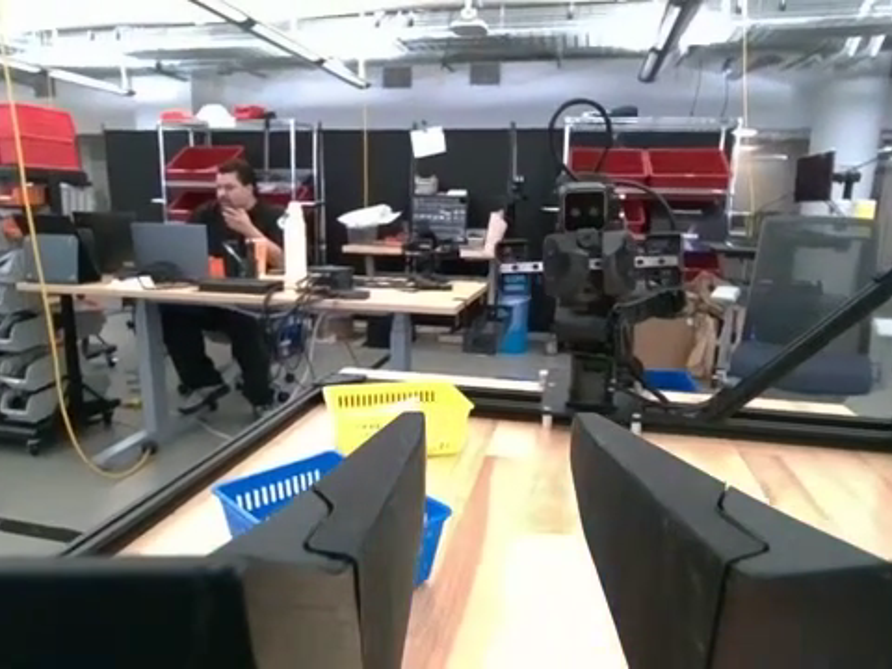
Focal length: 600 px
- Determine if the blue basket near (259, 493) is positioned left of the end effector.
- yes
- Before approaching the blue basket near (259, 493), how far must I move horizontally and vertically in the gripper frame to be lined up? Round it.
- left: 0.16 m, then down: 0.22 m
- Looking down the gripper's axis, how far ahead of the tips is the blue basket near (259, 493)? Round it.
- 0.31 m
